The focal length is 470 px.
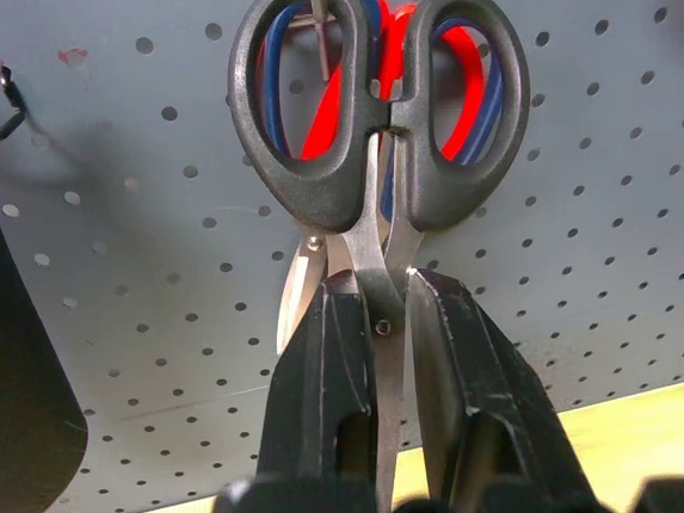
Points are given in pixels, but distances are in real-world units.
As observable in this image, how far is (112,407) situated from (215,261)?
0.401 ft

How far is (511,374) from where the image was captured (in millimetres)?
72

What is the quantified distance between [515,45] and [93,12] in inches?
5.33

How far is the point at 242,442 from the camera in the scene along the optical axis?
30.0cm

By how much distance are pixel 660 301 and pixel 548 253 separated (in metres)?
0.092

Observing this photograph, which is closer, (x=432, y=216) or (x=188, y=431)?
(x=432, y=216)

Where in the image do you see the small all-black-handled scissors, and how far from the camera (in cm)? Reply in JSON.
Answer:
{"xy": [376, 112], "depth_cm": 9.8}

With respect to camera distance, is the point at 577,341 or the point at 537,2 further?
the point at 577,341

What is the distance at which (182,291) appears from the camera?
0.223m

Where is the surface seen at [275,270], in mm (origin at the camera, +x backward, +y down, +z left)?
(-220, 6, 31)

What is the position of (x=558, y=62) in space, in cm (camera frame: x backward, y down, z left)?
(-18.2, -7.7, -8.5)

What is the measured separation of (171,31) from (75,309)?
0.138 meters

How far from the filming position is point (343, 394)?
0.063 m

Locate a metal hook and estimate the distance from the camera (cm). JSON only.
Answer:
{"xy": [315, 7], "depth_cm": 10.9}

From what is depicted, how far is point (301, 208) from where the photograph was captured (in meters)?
0.097

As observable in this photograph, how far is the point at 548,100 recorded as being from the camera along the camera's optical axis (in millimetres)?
190

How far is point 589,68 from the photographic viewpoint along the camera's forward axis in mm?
185

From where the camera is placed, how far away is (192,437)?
11.49 inches

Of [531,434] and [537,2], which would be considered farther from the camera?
[537,2]
